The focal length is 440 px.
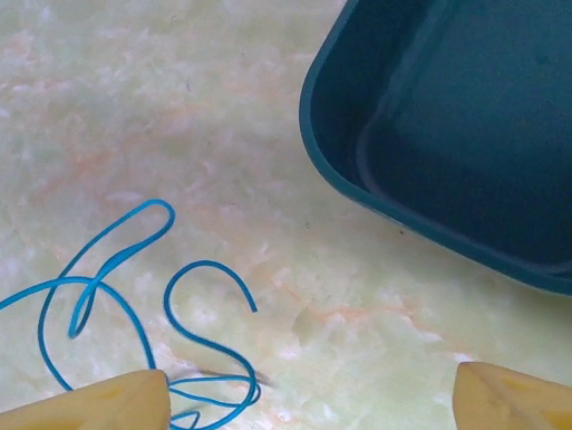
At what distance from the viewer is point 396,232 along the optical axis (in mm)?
230

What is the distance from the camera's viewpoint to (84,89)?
1.113 ft

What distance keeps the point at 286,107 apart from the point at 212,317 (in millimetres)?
135

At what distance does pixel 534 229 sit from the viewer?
0.666 ft

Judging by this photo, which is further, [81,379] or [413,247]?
[81,379]

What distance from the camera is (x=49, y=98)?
35.0 cm

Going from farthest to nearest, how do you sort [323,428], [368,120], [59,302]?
[59,302] > [368,120] > [323,428]

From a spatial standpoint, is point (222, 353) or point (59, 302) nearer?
point (222, 353)

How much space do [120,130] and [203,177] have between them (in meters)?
0.083

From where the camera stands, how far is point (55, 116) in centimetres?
34.3

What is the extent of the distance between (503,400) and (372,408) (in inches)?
6.12

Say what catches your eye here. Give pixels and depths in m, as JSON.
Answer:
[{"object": "pale marbled table", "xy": [112, 83], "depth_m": 0.331}]

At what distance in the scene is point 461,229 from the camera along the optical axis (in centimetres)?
21.5

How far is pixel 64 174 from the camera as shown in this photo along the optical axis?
12.76 inches

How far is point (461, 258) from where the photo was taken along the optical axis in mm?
216

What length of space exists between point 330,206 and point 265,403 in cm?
11.3

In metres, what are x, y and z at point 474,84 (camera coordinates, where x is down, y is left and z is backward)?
(-0.071, -0.102, -0.231)

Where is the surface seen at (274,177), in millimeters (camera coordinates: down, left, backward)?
(-23, 7, -264)
